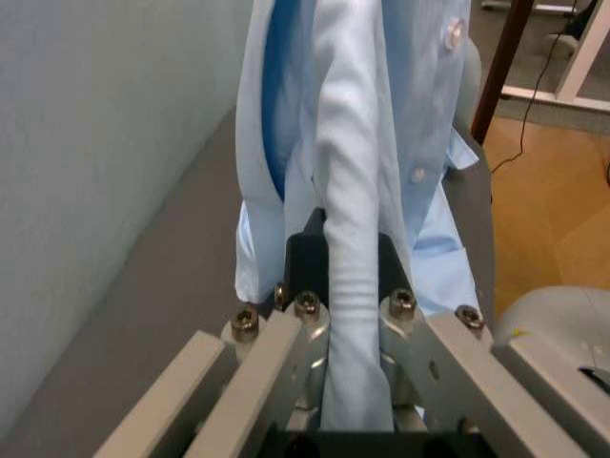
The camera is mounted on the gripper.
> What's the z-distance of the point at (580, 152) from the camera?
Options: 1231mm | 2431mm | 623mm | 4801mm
1231mm
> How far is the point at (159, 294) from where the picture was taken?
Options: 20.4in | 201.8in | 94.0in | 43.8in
20.4in
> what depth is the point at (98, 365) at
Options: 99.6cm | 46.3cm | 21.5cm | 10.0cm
46.3cm
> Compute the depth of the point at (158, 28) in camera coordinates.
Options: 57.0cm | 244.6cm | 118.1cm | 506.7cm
57.0cm
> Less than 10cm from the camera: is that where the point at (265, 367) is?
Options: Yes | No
Yes
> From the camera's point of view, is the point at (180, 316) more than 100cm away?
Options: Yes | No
No
